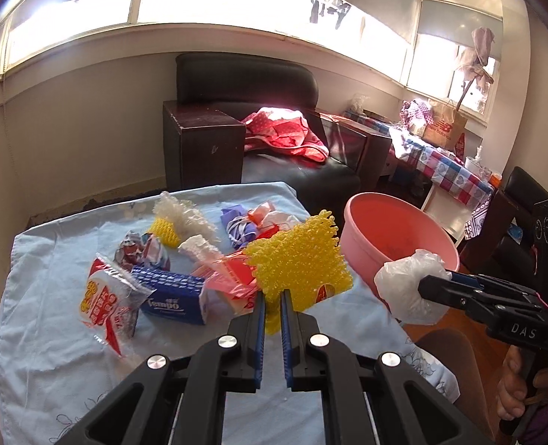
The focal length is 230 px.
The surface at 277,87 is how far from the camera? 42.1in
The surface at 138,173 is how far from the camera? 45.0in
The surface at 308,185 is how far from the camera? 32.4in
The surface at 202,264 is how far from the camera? 9.1in
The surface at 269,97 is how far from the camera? 42.1in
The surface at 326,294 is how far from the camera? 5.6in
